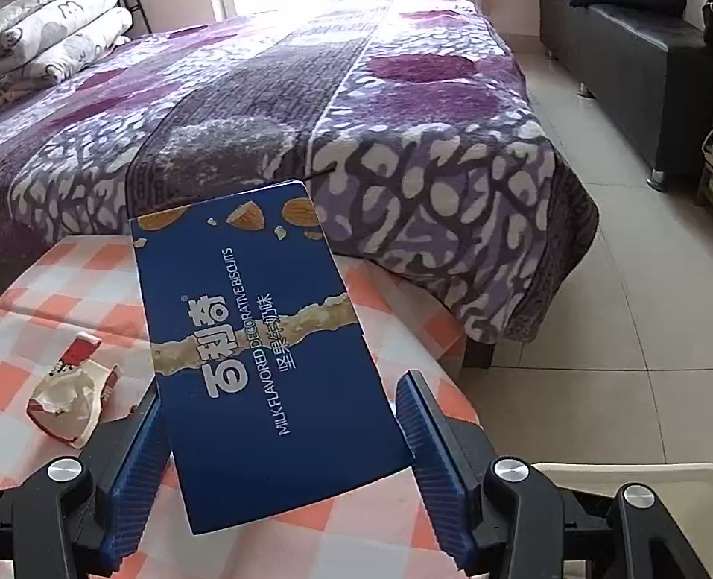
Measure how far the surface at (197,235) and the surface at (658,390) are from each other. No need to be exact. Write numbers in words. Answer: Seventy-four centimetres.
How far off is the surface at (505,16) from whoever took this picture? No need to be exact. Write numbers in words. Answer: One hundred ninety-nine centimetres.
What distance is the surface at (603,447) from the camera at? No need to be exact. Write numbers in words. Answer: Fifty-five centimetres.
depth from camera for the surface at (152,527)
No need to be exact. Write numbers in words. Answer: Twenty-seven centimetres.
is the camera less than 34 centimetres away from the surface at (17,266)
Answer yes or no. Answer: No.
